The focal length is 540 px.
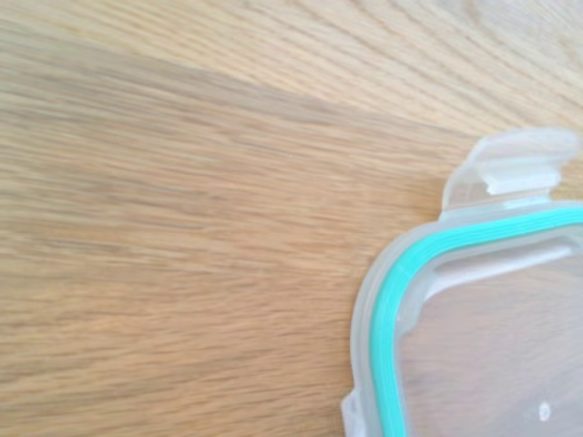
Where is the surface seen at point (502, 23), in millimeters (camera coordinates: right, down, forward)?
(72, -70, 194)

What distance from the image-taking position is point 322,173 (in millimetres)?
152

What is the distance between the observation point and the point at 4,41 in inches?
4.58

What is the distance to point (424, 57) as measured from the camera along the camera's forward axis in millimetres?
175

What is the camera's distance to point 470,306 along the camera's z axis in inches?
6.82

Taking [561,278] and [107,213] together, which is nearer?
[107,213]

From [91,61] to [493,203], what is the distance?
12.9cm

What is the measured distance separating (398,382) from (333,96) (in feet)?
0.276

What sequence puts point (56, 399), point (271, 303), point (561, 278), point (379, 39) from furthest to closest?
point (561, 278) > point (379, 39) > point (271, 303) > point (56, 399)

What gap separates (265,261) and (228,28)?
61 millimetres

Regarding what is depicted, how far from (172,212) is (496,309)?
0.110 m

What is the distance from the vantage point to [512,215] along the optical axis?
0.599 feet

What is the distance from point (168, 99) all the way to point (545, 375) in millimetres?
151

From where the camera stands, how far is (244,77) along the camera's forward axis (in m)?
0.143

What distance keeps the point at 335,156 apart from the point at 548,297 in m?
0.096

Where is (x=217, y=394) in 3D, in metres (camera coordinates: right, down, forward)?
(-0.020, 0.041, 0.131)

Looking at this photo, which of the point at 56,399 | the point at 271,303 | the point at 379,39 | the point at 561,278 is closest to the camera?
the point at 56,399

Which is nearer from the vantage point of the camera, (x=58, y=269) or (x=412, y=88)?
(x=58, y=269)

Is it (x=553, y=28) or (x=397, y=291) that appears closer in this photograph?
(x=397, y=291)

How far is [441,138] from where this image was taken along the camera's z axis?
175 mm

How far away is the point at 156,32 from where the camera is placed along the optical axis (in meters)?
0.133

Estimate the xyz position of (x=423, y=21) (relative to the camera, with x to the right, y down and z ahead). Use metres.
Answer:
(0.040, -0.064, 0.176)

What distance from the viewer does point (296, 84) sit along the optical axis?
0.151 metres
